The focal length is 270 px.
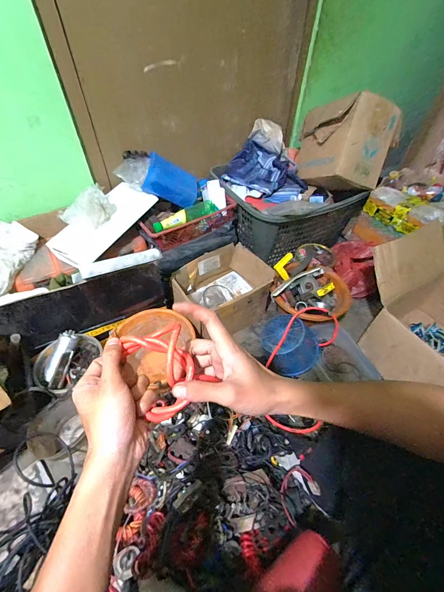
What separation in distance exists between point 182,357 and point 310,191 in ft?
3.219

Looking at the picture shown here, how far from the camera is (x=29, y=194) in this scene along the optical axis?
32.58 inches

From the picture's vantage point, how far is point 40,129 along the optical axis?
2.478 ft

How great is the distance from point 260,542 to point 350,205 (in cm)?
112.7

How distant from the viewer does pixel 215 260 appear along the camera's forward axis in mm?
997

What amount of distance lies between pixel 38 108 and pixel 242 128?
0.681m

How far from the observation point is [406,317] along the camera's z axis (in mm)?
1060

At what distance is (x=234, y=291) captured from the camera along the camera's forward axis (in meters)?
1.030

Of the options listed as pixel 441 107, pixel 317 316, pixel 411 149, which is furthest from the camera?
pixel 411 149

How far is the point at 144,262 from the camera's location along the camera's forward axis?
71.4 centimetres

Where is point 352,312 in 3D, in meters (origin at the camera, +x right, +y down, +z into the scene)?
(0.514, 0.064, 1.079)

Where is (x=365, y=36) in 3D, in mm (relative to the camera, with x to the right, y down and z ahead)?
(635, -1153, 1218)

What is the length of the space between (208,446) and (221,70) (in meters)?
1.127

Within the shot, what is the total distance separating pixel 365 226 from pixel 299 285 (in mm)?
395

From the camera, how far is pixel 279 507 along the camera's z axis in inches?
24.19

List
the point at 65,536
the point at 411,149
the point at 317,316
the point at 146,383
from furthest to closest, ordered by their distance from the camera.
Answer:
the point at 411,149 → the point at 317,316 → the point at 146,383 → the point at 65,536

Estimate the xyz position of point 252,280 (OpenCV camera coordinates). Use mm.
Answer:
(108, -57, 983)

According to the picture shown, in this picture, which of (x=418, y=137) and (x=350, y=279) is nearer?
(x=350, y=279)

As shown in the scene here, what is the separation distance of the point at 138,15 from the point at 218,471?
3.807 feet

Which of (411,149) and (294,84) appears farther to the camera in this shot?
(411,149)

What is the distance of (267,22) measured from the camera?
2.856ft

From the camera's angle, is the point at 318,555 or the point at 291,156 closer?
the point at 318,555

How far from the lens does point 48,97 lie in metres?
0.720
